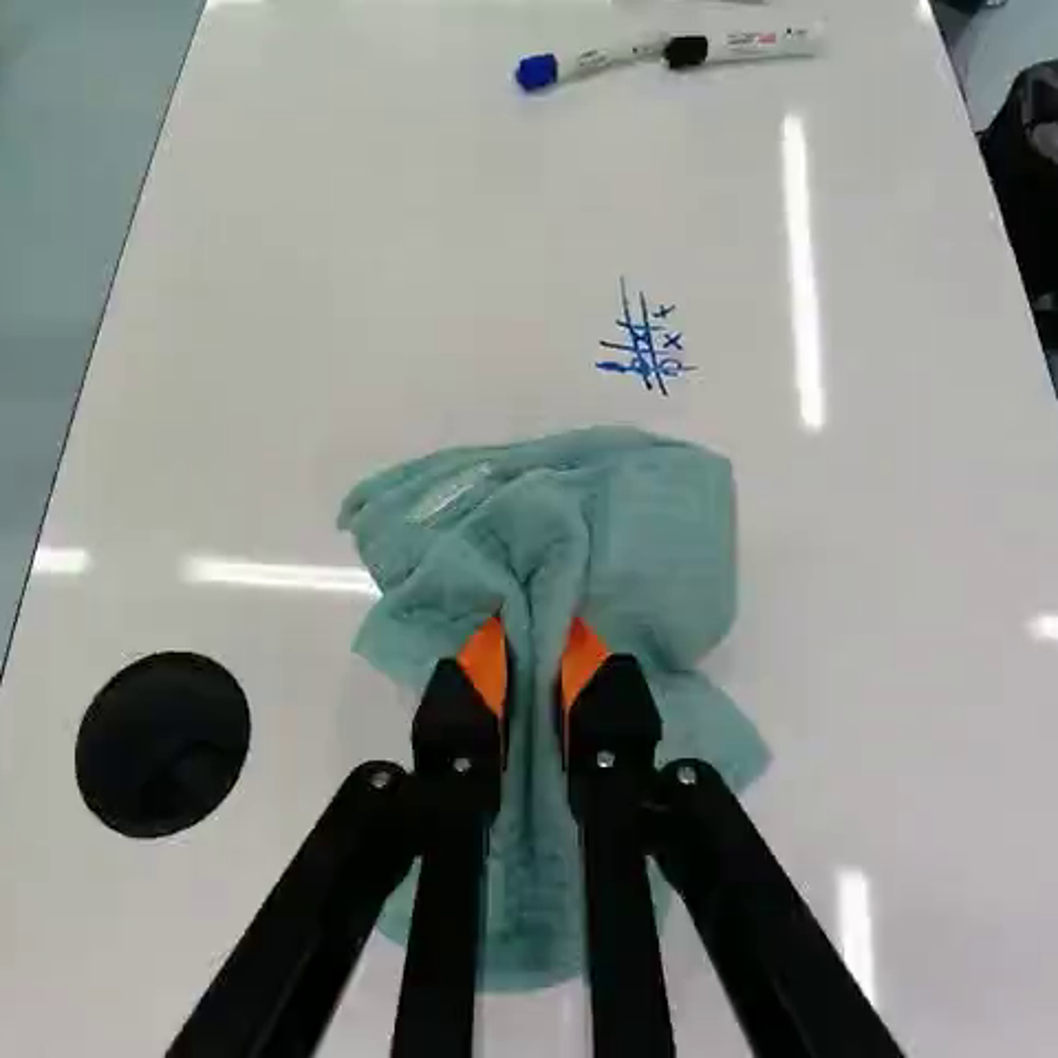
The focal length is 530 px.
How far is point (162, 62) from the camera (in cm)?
139.7
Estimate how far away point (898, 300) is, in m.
0.335
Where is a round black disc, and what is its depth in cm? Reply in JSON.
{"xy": [162, 741], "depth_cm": 26.9}
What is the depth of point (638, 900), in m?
0.097
